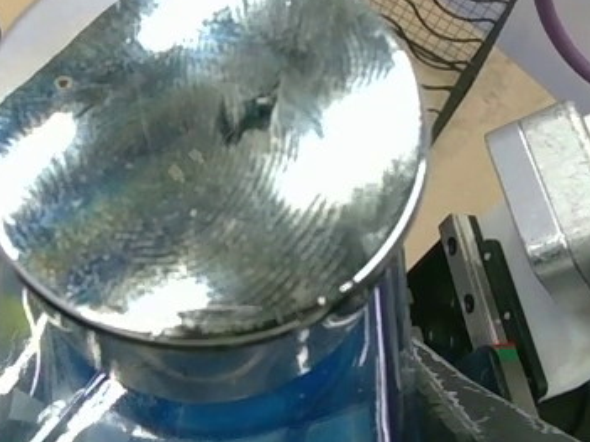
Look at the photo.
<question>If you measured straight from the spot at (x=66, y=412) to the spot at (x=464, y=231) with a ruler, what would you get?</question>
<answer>Around 18 centimeters, point to point.</answer>
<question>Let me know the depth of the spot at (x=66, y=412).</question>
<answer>Looks like 8 centimeters.</answer>
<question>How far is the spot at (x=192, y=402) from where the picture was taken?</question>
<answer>Its depth is about 8 centimeters.</answer>
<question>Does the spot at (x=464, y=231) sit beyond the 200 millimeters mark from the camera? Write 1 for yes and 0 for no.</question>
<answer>1</answer>
